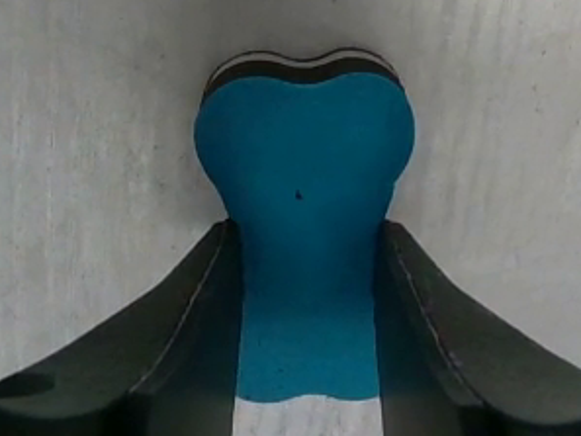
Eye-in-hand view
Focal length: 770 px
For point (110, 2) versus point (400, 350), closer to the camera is point (400, 350).
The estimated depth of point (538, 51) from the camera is 0.152m.
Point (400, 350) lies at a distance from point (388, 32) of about 0.079m.
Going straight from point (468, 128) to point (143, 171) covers 0.069m.
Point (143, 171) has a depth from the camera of 0.163m.
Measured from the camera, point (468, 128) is 0.160m away.
